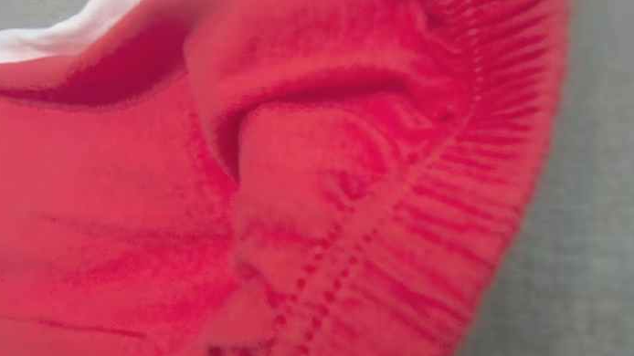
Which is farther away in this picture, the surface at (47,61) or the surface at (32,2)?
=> surface at (32,2)
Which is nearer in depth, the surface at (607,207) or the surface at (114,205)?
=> surface at (607,207)
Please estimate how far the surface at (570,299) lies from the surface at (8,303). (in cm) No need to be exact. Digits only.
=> 16
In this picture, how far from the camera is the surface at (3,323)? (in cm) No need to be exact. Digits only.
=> 14
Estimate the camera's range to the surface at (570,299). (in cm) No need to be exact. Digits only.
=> 9
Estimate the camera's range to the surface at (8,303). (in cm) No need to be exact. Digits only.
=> 15
